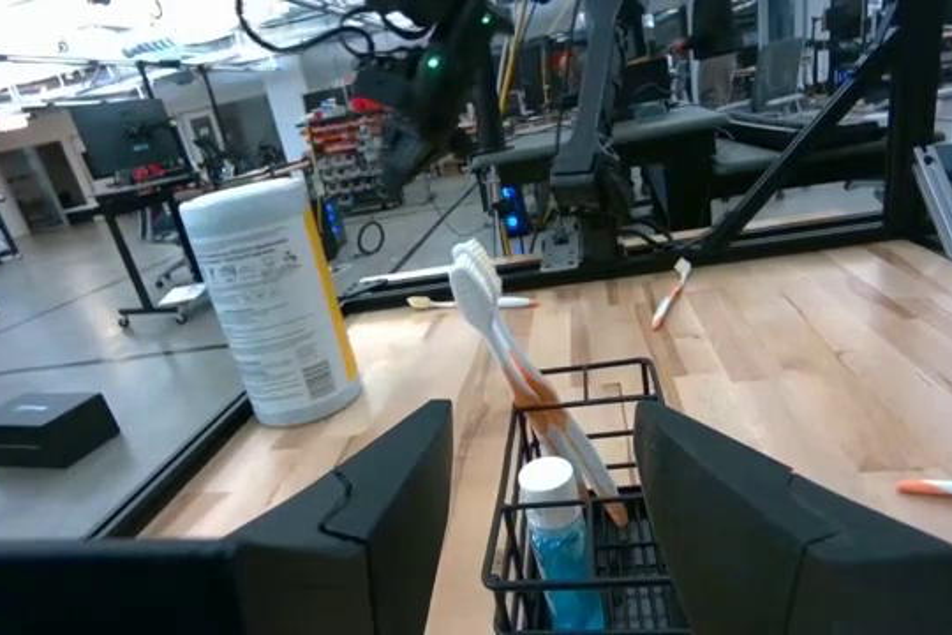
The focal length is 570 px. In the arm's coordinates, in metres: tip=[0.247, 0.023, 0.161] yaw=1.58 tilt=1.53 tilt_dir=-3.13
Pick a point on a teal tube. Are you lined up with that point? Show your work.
Teal tube: pixel (547, 528)
Going straight down, the gripper lands: below the picture
Gap right in the picture ≈ -0.007 m
Gap up in the picture ≈ 0.091 m
Picture right, in the arm's axes = (cos(yaw), sin(yaw)) = (cos(1.58), sin(1.58)) = (-0.009, 1.000)
Picture up, in the arm's axes = (-sin(yaw), cos(yaw)) = (-1.000, -0.009)
Move = gap right * picture right + gap up * picture up = -0.007 * (-0.009, 1.000) + 0.091 * (-1.000, -0.009) = (-0.091, -0.008) m
Target = tip + move = (0.247, 0.023) + (-0.091, -0.008) = (0.156, 0.015) m
Length of the move = sqrt((-0.091)^2 + (-0.008)^2) = 0.091 m
Lined up (within 0.02 m)? 0.091 >= 0.02, so no
